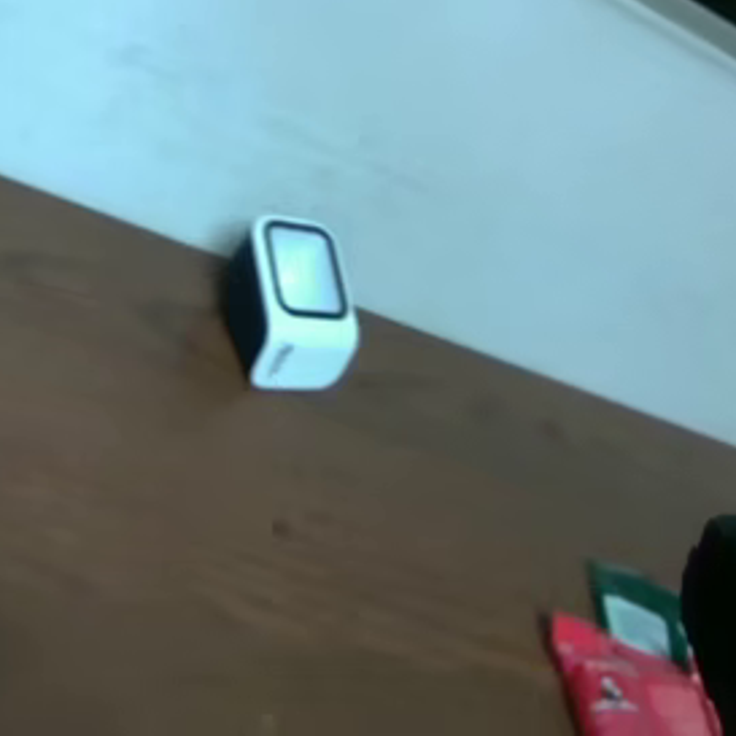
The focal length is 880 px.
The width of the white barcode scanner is 103 mm.
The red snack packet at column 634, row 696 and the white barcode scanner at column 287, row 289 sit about 373 mm from each other.
